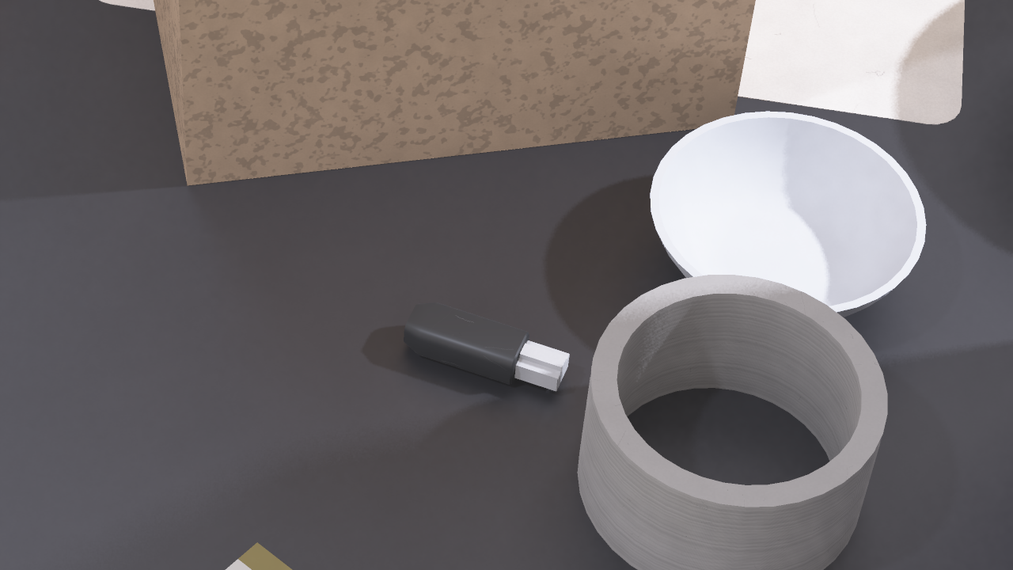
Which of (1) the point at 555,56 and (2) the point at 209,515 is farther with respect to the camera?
(1) the point at 555,56

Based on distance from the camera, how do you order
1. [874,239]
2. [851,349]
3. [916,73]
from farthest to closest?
1. [916,73]
2. [874,239]
3. [851,349]

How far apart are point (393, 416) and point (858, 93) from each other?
23.3cm

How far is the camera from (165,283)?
843 millimetres

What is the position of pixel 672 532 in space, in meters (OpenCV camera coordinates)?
(0.050, 0.075, 0.755)

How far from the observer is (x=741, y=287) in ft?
2.607

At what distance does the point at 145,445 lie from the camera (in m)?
0.798

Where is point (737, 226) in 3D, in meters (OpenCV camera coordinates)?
(0.081, -0.021, 0.873)

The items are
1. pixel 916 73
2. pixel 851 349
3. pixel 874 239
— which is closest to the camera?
pixel 851 349

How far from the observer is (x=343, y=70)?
84.8 centimetres

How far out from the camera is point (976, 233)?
88.3 centimetres

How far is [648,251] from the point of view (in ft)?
2.846

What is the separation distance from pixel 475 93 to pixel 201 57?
0.328 feet

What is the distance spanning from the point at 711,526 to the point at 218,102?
9.11 inches

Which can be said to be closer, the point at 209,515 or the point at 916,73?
the point at 209,515

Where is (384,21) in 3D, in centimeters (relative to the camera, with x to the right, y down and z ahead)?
(-4.1, -8.8, 83.5)

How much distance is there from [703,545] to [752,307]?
0.086 metres

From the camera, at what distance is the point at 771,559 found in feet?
2.493

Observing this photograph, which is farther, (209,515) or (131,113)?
(131,113)

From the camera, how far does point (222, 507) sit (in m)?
0.784

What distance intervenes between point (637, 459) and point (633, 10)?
18.4 cm

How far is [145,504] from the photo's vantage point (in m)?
0.783

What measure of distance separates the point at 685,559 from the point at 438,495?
8.4 centimetres
